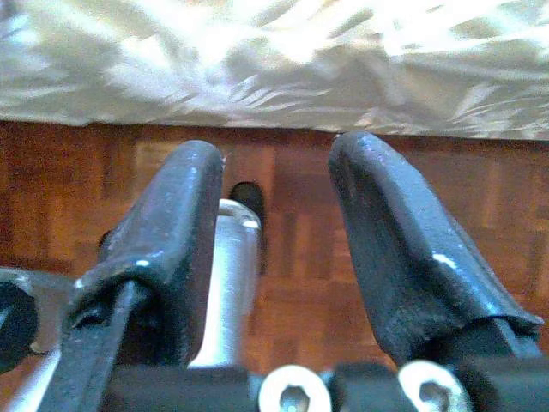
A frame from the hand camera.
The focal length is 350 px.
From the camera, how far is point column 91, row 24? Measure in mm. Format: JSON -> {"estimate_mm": 258}
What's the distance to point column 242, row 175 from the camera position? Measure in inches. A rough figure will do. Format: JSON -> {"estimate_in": 27}
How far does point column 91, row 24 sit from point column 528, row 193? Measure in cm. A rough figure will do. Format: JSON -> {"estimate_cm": 80}
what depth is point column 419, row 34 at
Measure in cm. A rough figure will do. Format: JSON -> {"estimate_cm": 26}
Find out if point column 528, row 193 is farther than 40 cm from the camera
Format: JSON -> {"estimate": true}
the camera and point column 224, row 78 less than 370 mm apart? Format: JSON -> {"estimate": true}
